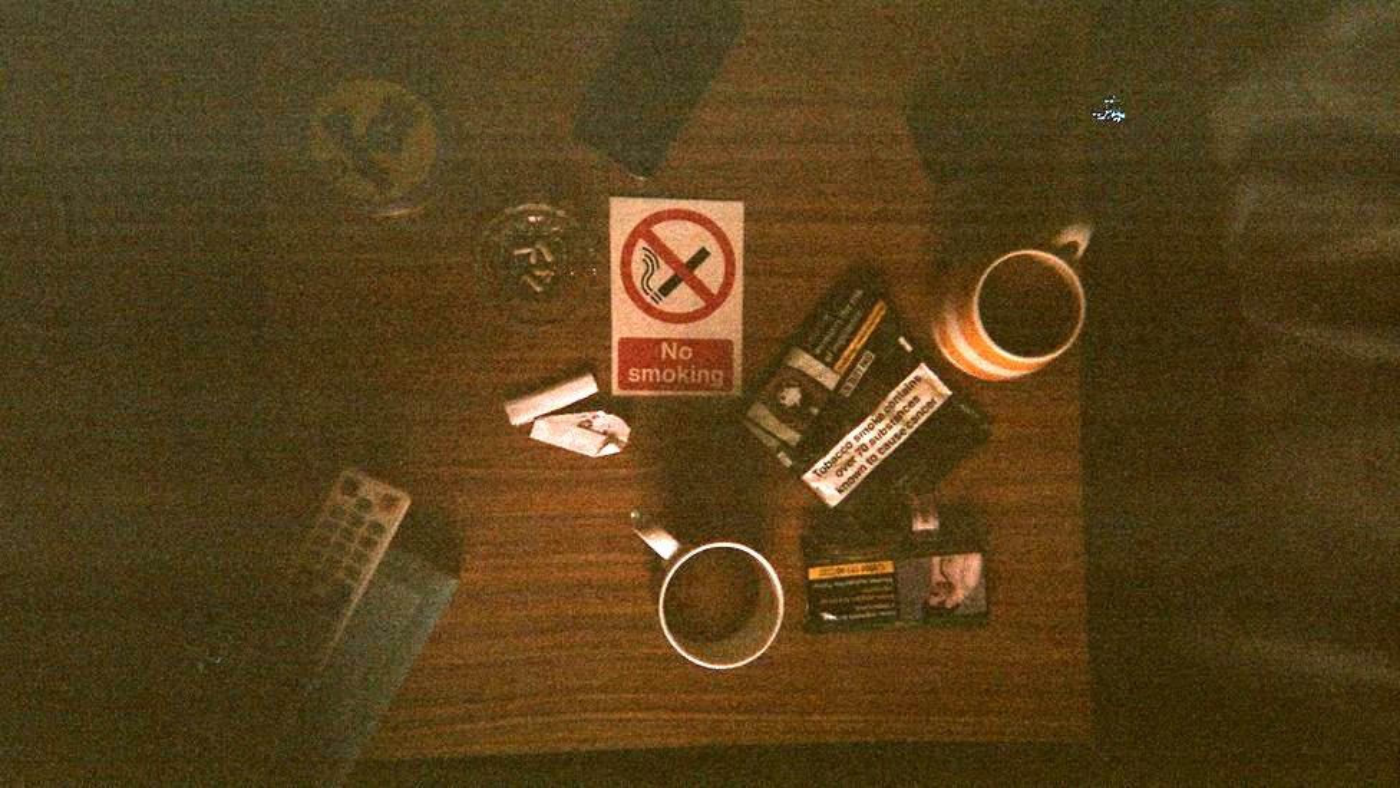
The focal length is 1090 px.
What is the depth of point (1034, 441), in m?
0.834
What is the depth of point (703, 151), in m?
0.805
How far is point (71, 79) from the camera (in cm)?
78.4
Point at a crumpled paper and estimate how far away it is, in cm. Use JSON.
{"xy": [583, 432], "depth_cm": 79.8}
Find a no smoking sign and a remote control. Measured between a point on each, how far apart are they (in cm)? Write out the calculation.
No smoking sign: pixel (676, 296), depth ≈ 80.7 cm
Remote control: pixel (342, 557), depth ≈ 76.6 cm
Difference in the image plane ≈ 29.9 cm
Depth difference = 80.7 - 76.6 = 4.1 cm
Total distance = sqrt(difference in the image plane^2 + depth difference^2) = sqrt(29.9^2 + 4.1^2) = 30.2 cm
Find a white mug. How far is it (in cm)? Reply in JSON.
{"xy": [973, 327], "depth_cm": 76.0}
